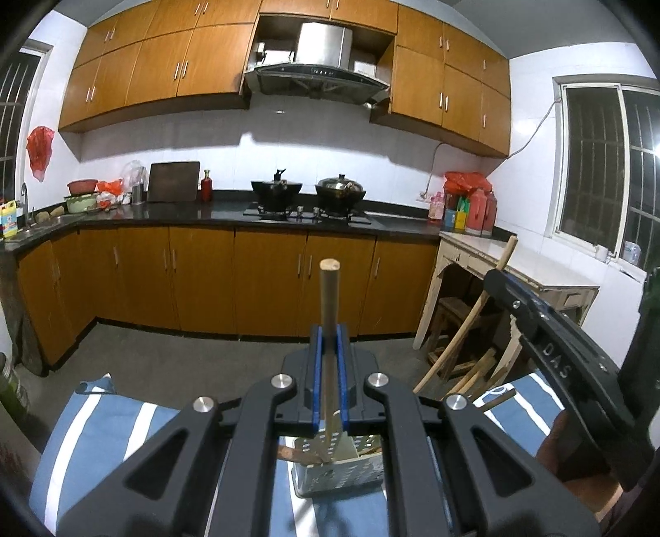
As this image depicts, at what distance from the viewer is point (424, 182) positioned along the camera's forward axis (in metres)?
1.882

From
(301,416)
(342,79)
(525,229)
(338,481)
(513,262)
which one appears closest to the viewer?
(301,416)

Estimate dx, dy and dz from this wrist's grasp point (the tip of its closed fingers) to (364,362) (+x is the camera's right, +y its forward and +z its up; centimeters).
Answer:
(1.4, -3.5, -0.2)

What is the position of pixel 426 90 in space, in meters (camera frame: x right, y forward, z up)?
(0.640, 1.275, 1.181)

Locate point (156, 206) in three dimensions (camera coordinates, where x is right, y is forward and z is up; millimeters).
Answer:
(-1174, 1396, 429)

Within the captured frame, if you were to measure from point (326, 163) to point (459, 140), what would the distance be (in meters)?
1.054

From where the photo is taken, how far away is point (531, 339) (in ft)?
0.289

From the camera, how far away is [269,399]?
7.1 cm

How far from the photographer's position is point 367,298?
1.511 metres

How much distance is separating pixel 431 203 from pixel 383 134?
67.5 centimetres

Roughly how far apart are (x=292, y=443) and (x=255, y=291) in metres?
1.109

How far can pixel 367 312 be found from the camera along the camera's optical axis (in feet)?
5.103

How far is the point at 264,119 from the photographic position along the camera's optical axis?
1.527 metres

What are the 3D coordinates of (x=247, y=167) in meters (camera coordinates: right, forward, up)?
(-0.577, 1.625, 0.720)

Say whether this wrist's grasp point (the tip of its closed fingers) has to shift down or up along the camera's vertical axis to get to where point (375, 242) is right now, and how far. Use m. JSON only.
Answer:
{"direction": "up", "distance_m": 0.185}

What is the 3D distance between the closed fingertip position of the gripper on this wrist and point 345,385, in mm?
50

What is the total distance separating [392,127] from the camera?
1656 mm

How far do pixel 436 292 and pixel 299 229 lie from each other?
0.898 metres

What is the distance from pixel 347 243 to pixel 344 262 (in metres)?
0.107

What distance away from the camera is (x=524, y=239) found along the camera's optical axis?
4.832ft

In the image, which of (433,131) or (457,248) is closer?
(457,248)

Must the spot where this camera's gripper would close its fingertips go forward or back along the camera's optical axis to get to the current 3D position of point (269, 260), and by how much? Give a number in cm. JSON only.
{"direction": "forward", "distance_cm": 118.6}

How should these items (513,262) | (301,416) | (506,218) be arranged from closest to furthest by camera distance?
(301,416) → (513,262) → (506,218)

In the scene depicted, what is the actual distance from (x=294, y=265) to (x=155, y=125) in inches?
61.37

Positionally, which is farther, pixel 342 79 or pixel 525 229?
pixel 525 229

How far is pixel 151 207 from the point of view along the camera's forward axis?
134.3 centimetres

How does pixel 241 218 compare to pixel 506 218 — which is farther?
pixel 506 218
